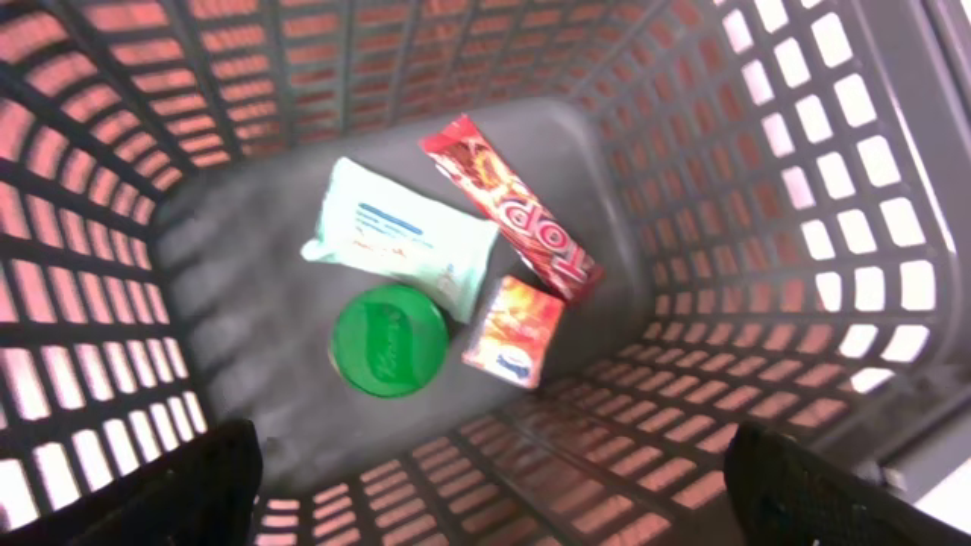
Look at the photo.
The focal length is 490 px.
What's the biggest dimension of the red-orange snack bar near [463, 153], in cm?

Approx. 18 cm

how wide the orange snack packet near [513, 334] is, in cm?

Approx. 5 cm

Please report the distance between the lens and the orange snack packet near [513, 334]. [cm]

Approx. 37 cm

